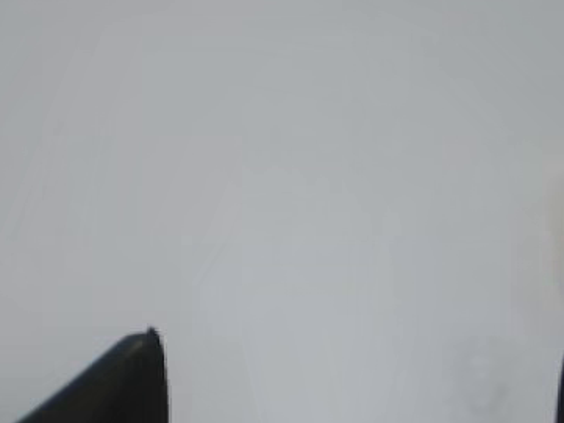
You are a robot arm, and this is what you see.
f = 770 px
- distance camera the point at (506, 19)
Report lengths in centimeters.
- The camera sees the point at (506, 19) at a depth of 40.7 cm.
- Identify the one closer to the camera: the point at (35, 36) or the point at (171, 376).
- Comparing how far the point at (35, 36) and the point at (171, 376) are from the camera, the nearer is the point at (171, 376).
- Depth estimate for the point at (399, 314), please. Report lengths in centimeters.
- Measured from the camera, the point at (399, 314) is 33.9 cm away.
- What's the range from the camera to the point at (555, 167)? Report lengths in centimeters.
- The camera is separated from the point at (555, 167) by 36.0 cm.
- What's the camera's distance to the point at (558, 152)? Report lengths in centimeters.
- The distance between the lens and the point at (558, 152) is 36.4 cm.
